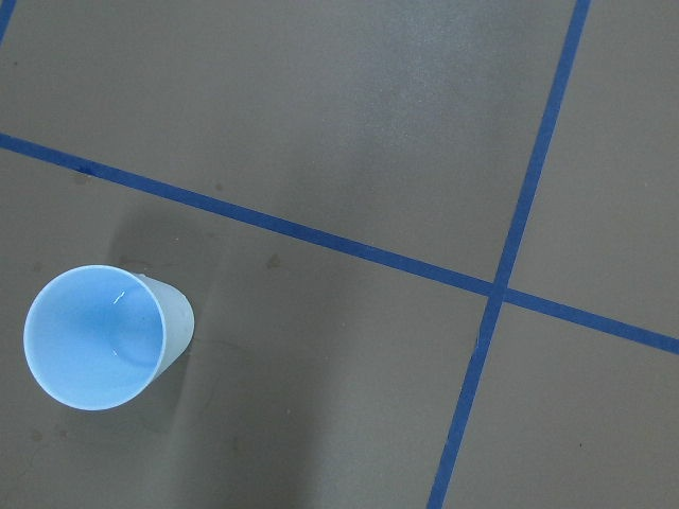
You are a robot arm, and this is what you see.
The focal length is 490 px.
Operator: Work out how far the spot at (590, 477) is from the camera's viewpoint. No need to be exact. Answer in a sentence.
Robot: In camera coordinates, the spot at (590, 477) has a depth of 33 cm.
Operator: Next, the distance between the spot at (187, 297) and the spot at (659, 34). No need to be exact. Answer in a sentence.
Robot: The direct distance between the spot at (187, 297) and the spot at (659, 34) works out to 38 cm.
Operator: What distance separates the spot at (174, 277) from the camera? No need to be exact. Answer in a sentence.
Robot: The camera is separated from the spot at (174, 277) by 34 cm.
Operator: Compute the norm of the vector from the spot at (117, 80) to the spot at (174, 277). No need to be exact. Answer in a sentence.
Robot: The spot at (174, 277) lies at a distance from the spot at (117, 80) of about 15 cm.
Operator: How far are the spot at (590, 477) and the spot at (492, 308) from each other? No need to be exact. Answer in a sentence.
Robot: In the real scene, the spot at (590, 477) and the spot at (492, 308) are separated by 13 cm, point to point.
Operator: depth from camera for the spot at (659, 34)
No need to be exact. Answer in a sentence.
Robot: The camera depth at the spot at (659, 34) is 34 cm.
